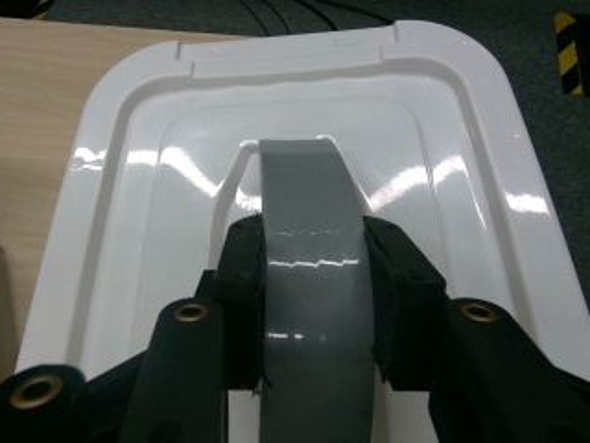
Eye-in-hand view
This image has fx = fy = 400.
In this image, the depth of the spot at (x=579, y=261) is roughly 0.964 m.
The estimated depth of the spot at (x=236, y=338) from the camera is 0.077 m.
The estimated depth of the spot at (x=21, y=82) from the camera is 0.356 m.
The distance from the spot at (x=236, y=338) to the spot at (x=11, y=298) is 0.266 m.
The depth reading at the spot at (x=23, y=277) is 0.273 m.
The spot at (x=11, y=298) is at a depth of 0.266 m.
